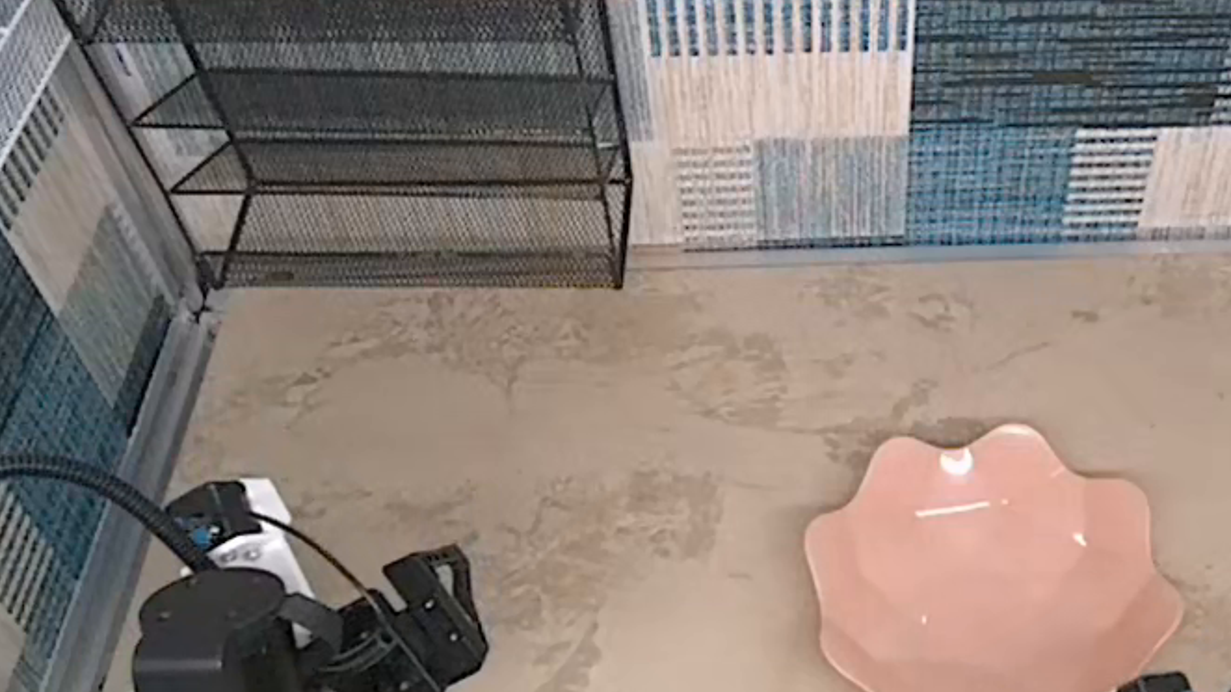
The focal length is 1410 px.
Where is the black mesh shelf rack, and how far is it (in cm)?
(333, 77), 113.2 cm
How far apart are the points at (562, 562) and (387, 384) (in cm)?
24.1
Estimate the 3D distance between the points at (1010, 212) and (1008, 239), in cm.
3.0
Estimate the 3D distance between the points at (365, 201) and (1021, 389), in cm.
58.3
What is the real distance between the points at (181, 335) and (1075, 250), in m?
0.805
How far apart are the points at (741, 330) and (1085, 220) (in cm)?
32.6
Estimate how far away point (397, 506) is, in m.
1.076
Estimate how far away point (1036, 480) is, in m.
1.026
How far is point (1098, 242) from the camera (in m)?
1.279
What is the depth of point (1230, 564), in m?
1.029
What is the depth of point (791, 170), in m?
1.201
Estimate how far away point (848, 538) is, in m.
0.998
